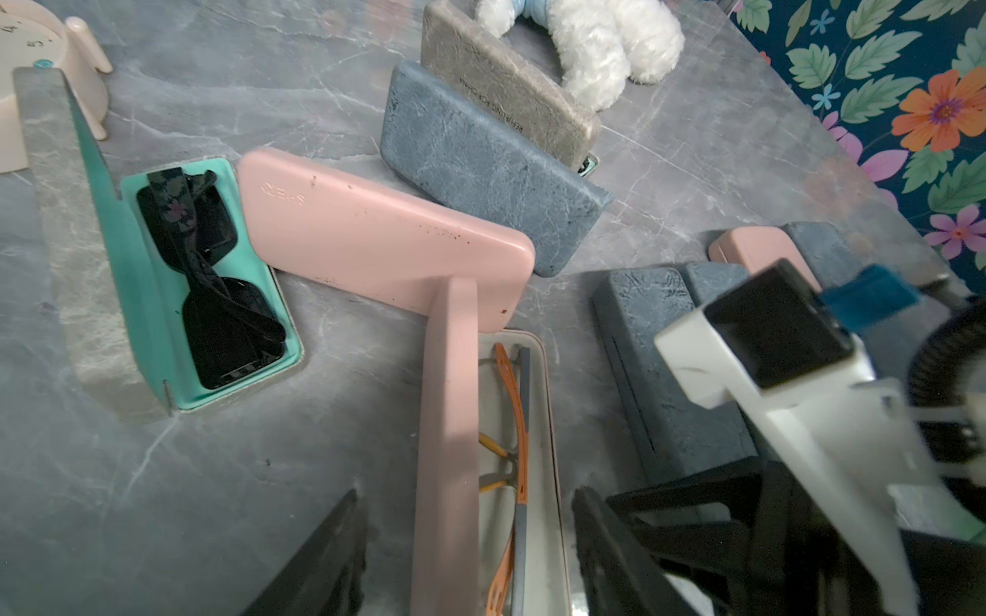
In the approach direction, what's the distance between the fingertips and the blue-grey case at (453, 150)?
=> Approximately 187 mm
How far to go forward till I'm level with the pink case at (337, 229)?
=> Approximately 126 mm
is it lined up with the pink case at (337, 229) within 41 mm or not
(yes/no)
=> No
Euclidean distance, fingertips → the clock?
=> Approximately 376 mm
L/R offset to the blue-grey case at (453, 150) from the tips?
=> 16 mm left
